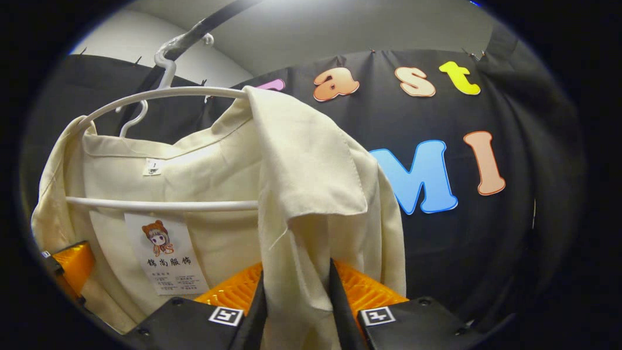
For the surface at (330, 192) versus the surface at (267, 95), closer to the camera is the surface at (330, 192).
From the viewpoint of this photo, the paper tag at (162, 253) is 9 cm away.
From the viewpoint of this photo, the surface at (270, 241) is 10 cm away.
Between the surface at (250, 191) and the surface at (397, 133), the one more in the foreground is the surface at (250, 191).
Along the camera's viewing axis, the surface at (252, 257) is 12 cm out.
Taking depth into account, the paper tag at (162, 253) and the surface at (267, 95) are 15 cm apart.
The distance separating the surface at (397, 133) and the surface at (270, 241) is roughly 69 cm.
